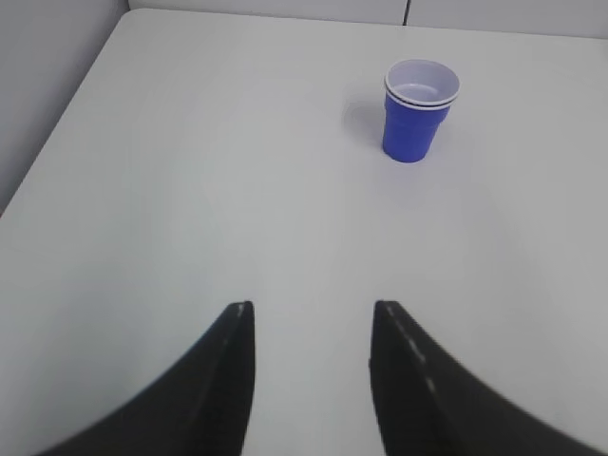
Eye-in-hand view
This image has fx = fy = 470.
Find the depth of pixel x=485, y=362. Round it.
about 14 inches
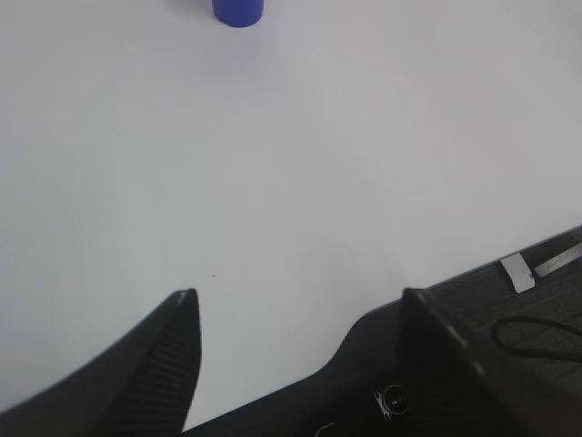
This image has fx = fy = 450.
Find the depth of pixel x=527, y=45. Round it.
about 19 inches
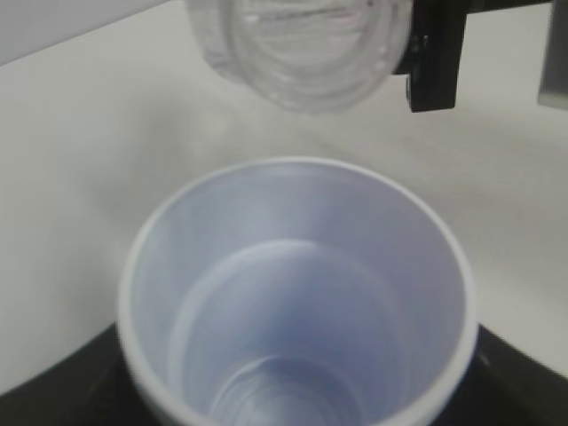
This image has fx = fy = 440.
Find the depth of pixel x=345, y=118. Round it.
about 14 inches
